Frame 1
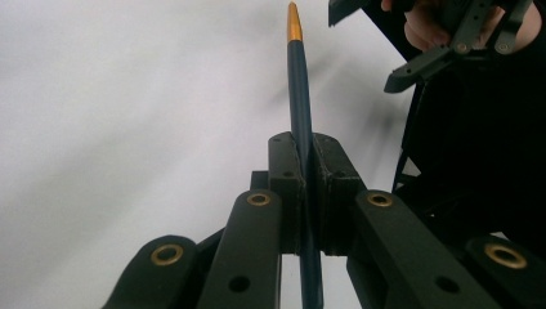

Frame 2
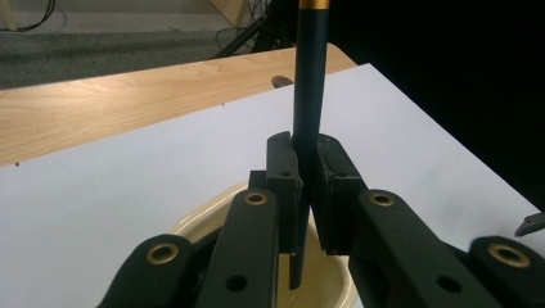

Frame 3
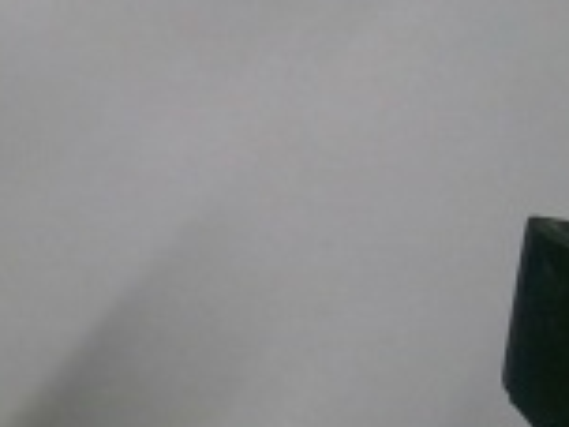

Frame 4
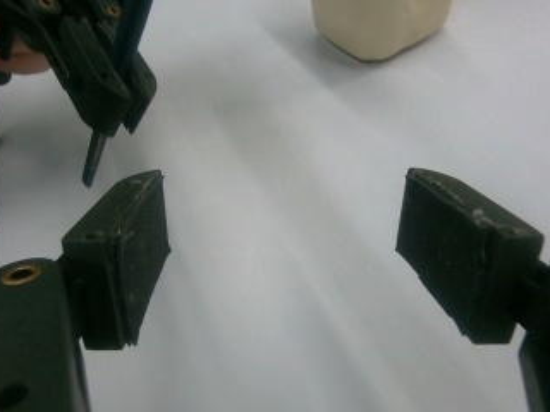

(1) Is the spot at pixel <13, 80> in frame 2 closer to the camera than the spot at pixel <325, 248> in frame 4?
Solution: No.
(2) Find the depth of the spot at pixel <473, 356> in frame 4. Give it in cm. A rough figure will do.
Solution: 16 centimetres.
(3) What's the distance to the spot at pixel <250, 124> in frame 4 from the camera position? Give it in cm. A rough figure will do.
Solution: 26 centimetres.
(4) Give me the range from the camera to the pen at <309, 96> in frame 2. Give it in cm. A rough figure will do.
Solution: 9 centimetres.
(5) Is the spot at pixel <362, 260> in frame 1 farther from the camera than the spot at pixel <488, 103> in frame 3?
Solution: No.
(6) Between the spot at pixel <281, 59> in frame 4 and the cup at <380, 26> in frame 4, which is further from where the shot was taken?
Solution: The spot at pixel <281, 59> in frame 4.
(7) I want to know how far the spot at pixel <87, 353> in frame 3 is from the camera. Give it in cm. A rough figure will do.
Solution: 14 centimetres.
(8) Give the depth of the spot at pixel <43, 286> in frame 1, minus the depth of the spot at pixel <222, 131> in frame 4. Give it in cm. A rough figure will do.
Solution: -15 centimetres.
